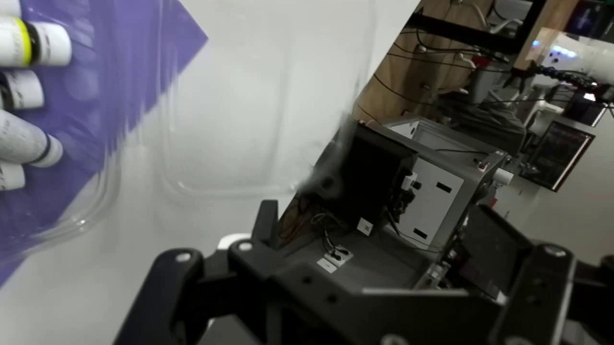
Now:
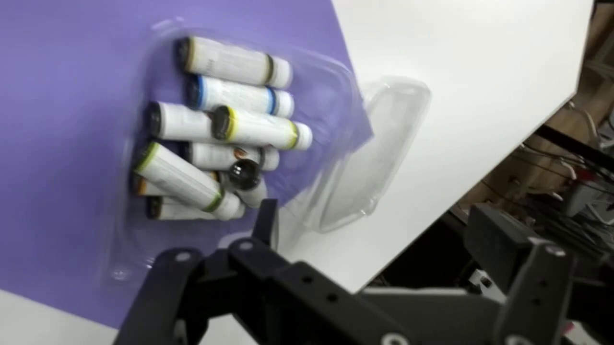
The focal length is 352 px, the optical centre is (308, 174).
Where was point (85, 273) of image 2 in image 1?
out of view
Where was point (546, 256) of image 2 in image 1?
on the gripper
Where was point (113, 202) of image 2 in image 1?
out of view
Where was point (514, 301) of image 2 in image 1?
on the gripper
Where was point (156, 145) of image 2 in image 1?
out of view
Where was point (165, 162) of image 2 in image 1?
out of view
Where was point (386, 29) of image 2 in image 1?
out of view
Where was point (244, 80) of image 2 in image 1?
out of view
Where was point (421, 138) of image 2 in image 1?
[283, 40]
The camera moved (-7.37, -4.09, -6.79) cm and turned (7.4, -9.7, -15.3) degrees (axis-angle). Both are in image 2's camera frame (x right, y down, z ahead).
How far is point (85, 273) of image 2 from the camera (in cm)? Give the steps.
Match in image 1: out of view, so can't triangulate
Depth ≈ 29.4 cm
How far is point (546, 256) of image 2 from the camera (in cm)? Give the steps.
Match in image 1: it moves with the camera, so can't triangulate
Depth ≈ 11.2 cm
